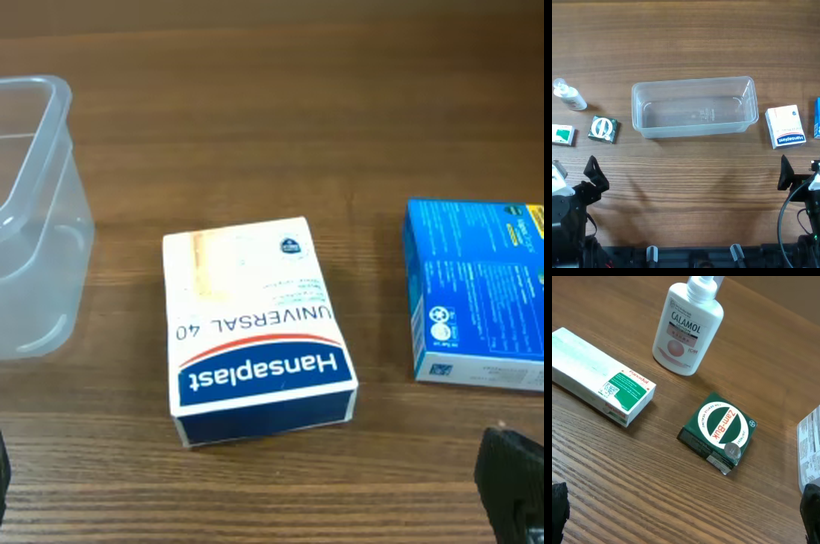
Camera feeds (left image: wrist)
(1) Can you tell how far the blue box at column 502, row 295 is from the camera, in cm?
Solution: 24.4 cm
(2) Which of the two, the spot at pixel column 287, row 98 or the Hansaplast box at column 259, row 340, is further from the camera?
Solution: the spot at pixel column 287, row 98
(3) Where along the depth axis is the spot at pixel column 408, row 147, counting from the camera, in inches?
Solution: 15.2 in
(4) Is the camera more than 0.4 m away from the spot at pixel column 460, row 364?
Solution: no
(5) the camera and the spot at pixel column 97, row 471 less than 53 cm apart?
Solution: yes
